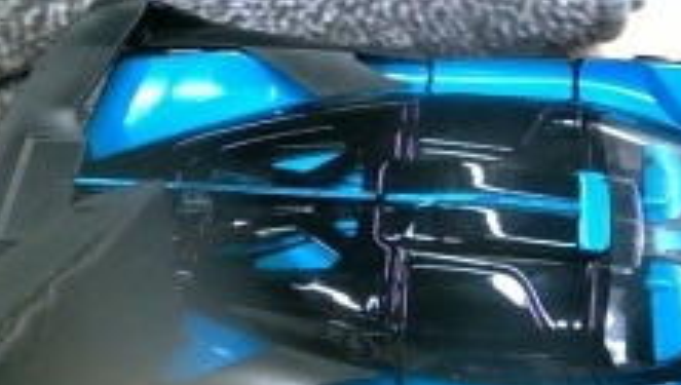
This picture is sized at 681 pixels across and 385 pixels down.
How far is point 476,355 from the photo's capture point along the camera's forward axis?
0.089 m

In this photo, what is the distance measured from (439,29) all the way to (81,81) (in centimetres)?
5.9

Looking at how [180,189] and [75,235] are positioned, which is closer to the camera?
[75,235]

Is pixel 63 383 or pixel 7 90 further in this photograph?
pixel 7 90

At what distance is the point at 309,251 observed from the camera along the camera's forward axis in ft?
0.316

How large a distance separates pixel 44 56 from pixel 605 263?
9.2 centimetres

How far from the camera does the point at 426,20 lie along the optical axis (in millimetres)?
113

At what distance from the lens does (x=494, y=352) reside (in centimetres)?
8.9

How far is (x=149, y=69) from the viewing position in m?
0.114

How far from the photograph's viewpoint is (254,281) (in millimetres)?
98

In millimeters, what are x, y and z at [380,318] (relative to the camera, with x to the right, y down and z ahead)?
(6, 17, 91)

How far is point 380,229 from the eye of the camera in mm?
93

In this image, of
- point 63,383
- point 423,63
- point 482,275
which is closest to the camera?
point 63,383

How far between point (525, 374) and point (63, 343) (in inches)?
2.22

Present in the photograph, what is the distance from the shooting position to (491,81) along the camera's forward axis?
10.8 centimetres

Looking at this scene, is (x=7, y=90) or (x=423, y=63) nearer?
(x=423, y=63)

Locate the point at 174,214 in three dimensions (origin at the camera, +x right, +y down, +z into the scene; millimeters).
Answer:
(-24, 3, 104)

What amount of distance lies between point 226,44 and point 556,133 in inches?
2.21

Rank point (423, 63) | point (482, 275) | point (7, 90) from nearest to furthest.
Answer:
point (482, 275)
point (423, 63)
point (7, 90)

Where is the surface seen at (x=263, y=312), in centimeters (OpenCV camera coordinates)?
(-1.0, 1.7, 9.7)

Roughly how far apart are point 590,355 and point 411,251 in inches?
1.11

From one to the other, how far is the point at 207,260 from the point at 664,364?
66 mm

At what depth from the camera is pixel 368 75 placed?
0.110 meters
